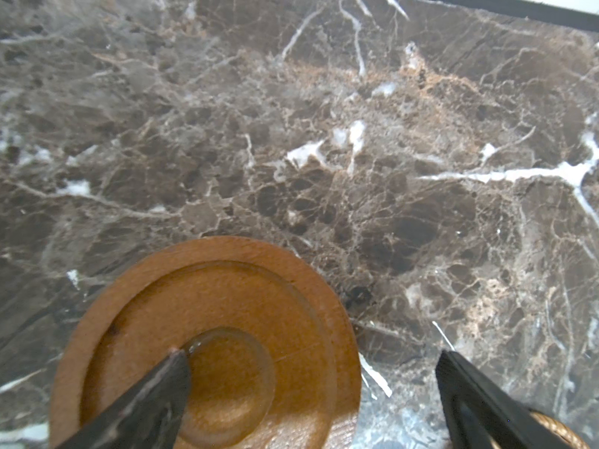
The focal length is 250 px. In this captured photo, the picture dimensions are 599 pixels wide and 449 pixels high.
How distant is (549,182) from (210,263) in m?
0.19

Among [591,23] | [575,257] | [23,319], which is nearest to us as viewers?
[23,319]

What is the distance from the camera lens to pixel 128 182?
11.1cm

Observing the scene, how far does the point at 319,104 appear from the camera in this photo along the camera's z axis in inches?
4.99

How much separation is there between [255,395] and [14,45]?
0.17m

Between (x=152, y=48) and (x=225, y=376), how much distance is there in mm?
139

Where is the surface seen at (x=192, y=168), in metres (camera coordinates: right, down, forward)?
(-0.047, -0.023, 0.115)

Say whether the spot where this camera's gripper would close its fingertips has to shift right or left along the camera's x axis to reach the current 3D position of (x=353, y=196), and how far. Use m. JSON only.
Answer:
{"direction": "right", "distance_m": 0.022}

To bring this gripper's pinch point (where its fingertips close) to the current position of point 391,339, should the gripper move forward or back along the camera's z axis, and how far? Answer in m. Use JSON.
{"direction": "forward", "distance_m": 0.021}

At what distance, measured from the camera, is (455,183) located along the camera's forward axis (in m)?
0.13

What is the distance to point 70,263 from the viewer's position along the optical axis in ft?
0.34

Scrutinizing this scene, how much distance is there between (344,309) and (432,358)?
0.05 metres

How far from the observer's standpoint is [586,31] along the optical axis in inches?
6.20

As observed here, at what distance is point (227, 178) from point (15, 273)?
86 mm

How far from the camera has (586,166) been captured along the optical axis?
0.467 ft

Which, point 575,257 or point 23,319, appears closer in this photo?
point 23,319

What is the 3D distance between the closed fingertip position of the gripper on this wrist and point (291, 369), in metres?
0.01

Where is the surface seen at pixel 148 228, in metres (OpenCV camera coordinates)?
(-0.063, 0.002, 0.110)

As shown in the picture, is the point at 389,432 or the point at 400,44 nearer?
the point at 389,432

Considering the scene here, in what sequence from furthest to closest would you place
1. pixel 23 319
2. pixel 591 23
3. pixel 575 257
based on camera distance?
pixel 591 23
pixel 575 257
pixel 23 319

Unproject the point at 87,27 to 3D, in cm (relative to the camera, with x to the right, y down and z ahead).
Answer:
(-9.4, -8.2, 11.8)

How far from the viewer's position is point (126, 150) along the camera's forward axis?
0.11 meters

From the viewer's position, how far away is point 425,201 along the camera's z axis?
4.99 inches

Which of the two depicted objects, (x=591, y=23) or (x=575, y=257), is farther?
(x=591, y=23)

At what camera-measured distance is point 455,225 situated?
0.13 meters

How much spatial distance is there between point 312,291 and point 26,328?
0.11 metres

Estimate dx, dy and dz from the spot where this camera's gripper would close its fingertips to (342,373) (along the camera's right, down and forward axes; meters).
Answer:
(0.013, 0.005, 0.007)
